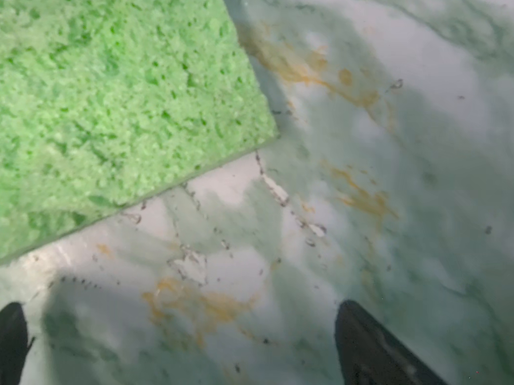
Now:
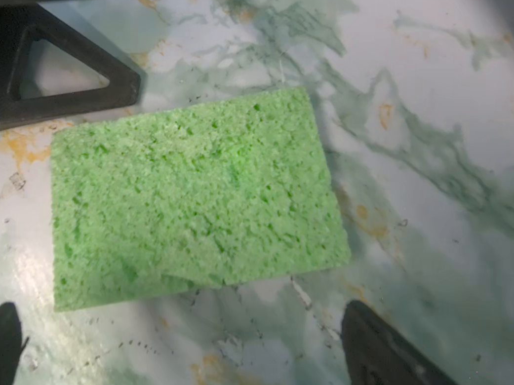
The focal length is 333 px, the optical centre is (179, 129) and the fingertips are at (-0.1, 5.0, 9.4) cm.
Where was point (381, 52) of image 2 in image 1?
out of view
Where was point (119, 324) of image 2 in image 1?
[46, 261]
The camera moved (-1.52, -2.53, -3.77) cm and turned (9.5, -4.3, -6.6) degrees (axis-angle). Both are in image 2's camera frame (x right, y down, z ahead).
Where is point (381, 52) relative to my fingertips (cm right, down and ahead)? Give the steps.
Same point in image 1: out of view, so can't triangulate
Depth by eye ≈ 16.7 cm
Right of the camera ≈ 10.1 cm
Down from the camera ≈ -3.6 cm
Offset = (right, down, depth) - fingertips = (10.1, -3.6, 16.7) - (-0.1, 5.0, 9.4) = (10.2, -8.6, 7.3) cm
Would the fingertips close on that exact spot? no
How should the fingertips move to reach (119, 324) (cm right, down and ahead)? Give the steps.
Same point in image 1: (46, 261)
Lens distortion: small
With the camera's turn undone = (46, 261) rotated by (-9.5, 4.3, 6.6) degrees = (47, 309)
Disparity in x = 47 - 119 = -72 px
Pixels from centre = 47 - 179 = -132 px
Depth = (focal length · move right - pixels from centre · move ahead) / disparity = (333 · (-1.52) - (-132) · (-3.77)) / (-72) = (-506.16 - 497.64) / (-72) = -1003.8 / (-72) = 13.9 cm
Right of the camera ≈ -2.5 cm
Down from the camera ≈ 7.7 cm
Offset = (right, down, depth) - fingertips = (-2.5, 7.7, 13.9) - (-0.1, 5.0, 9.4) = (-2.4, 2.7, 4.5) cm
Would the fingertips close on that exact spot? no
